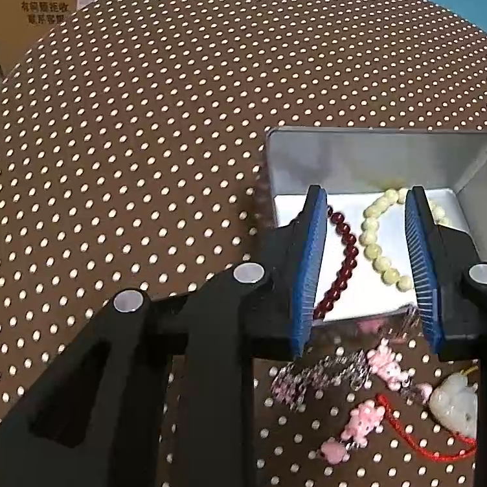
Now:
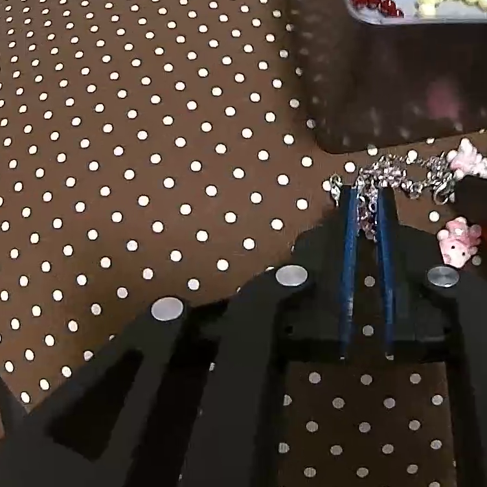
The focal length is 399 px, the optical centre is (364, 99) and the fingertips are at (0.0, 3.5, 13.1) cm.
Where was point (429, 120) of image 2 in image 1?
[356, 337]
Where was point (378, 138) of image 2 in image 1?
[313, 342]
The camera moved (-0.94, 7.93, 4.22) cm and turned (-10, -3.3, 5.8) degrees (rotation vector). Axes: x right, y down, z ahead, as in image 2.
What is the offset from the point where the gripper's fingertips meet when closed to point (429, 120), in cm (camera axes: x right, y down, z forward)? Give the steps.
Match in image 1: (356, 337)
Lens distortion: too large to triangulate
Depth by eye: about 15.0 cm
Right of the camera = (x - centre x) * depth / focal length = (429 - 364) * 15.0 / 399 = 2.4 cm
Down from the camera = (y - centre y) * depth / focal length = (120 - 99) * 15.0 / 399 = 0.8 cm
Offset = (right, down, depth) - fingertips = (2.4, 0.8, 15.0) - (0.0, 3.5, 13.1) = (2.4, -2.7, 1.9) cm
Between the fingers? no
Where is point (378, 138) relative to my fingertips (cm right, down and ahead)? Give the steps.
Match in image 1: (313, 342)
Lens distortion: too large to triangulate
Depth by eye: about 15.1 cm
Right of the camera = (x - centre x) * depth / focal length = (378 - 364) * 15.1 / 399 = 0.5 cm
Down from the camera = (y - centre y) * depth / focal length = (138 - 99) * 15.1 / 399 = 1.5 cm
Offset = (right, down, depth) - fingertips = (0.5, 1.5, 15.1) - (0.0, 3.5, 13.1) = (0.5, -2.0, 2.0) cm
Between the fingers? no
